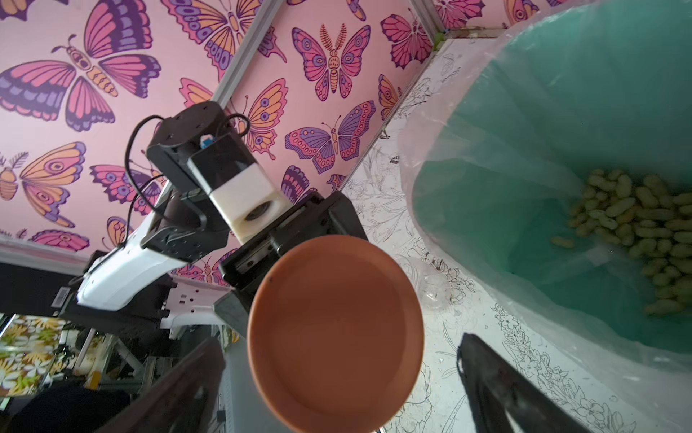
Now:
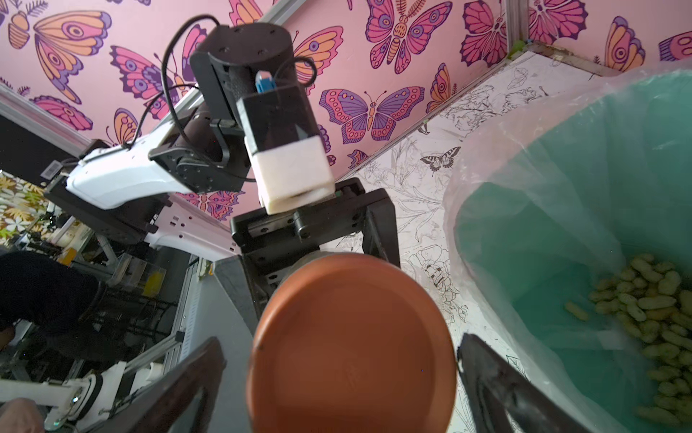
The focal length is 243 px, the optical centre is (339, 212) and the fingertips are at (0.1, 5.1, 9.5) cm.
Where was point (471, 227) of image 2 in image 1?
[427, 202]
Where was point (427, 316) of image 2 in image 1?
[381, 264]
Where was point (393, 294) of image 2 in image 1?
[348, 255]
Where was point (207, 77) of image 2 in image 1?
[164, 162]
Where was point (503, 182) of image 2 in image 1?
[438, 157]
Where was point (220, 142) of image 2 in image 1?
[194, 210]
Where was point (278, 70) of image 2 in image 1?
[217, 131]
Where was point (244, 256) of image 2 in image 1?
[240, 292]
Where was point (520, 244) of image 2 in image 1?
[482, 201]
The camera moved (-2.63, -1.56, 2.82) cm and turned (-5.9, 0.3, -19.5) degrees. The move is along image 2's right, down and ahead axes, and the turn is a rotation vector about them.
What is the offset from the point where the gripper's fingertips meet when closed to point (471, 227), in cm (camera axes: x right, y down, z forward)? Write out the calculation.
Same point in image 1: (427, 202)
Lens distortion: small
With the camera's turn undone = (427, 202) rotated by (5.9, -0.3, 19.5) degrees = (428, 207)
Shift in x = 428 - 471 = -43 px
Pixels from centre = 428 - 339 = 89 px
Depth = (focal length * move right - pixels from centre * move ahead) / shift = (243 * (-2.63) - 89 * 2.82) / (-43) = (-639.09 - 250.98) / (-43) = -890.07 / (-43) = 20.7 cm
Right of the camera = (x - centre x) * depth / focal length = (471 - 339) * 20.7 / 243 = 11.2 cm
Down from the camera = (y - centre y) * depth / focal length = (227 - 212) * 20.7 / 243 = 1.3 cm
From the fingertips = (right, down, depth) - fingertips = (11.2, 1.3, 20.7) - (0.1, 5.1, 9.5) = (11.1, -3.8, 11.2) cm
If I closed now, would that point be between the fingertips? no
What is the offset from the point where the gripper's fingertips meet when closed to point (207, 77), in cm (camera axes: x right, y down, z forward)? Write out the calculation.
Same point in image 1: (164, 162)
Lens distortion: small, but non-square pixels can throw off triangulation
Depth ≈ 17.1 cm
Right of the camera ≈ -9.3 cm
Down from the camera ≈ -8.9 cm
From the fingertips = (right, down, depth) - fingertips = (-9.3, -8.9, 17.1) - (0.1, 5.1, 9.5) = (-9.4, -14.0, 7.6) cm
If I closed now, would that point be between the fingertips? no
